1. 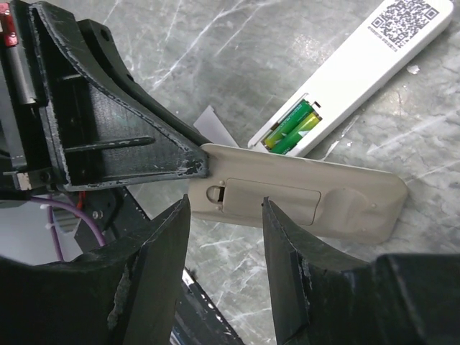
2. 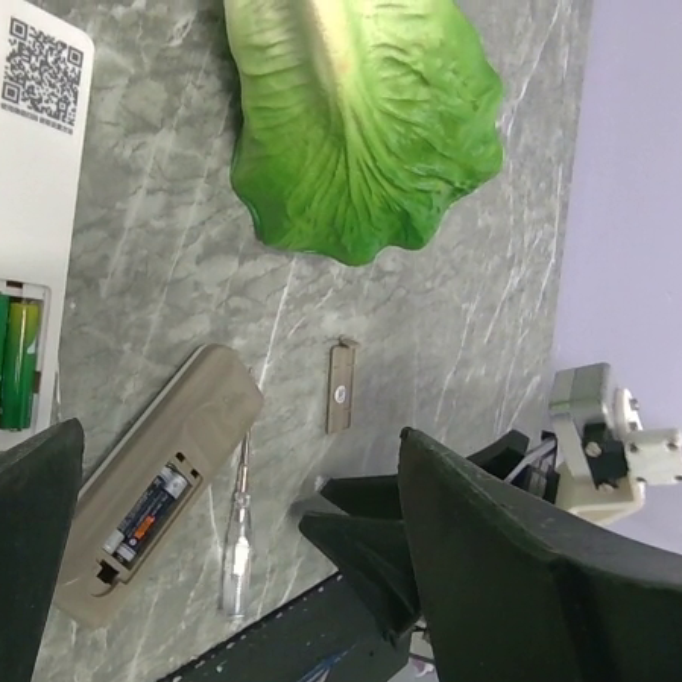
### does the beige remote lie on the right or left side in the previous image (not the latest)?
Right

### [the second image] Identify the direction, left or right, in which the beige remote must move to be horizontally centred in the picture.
Right

